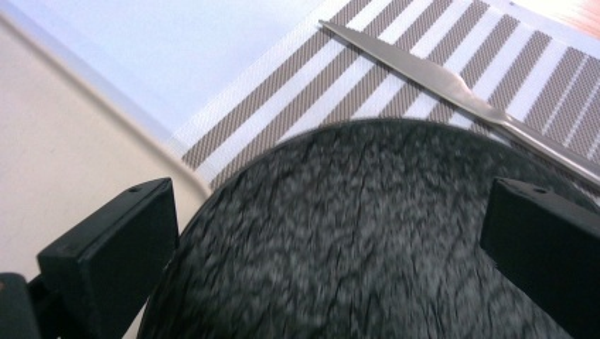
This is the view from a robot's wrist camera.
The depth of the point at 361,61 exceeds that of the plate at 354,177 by 5.1 cm.
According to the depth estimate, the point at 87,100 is 17.9 cm from the camera.
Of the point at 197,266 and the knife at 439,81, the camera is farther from the knife at 439,81.
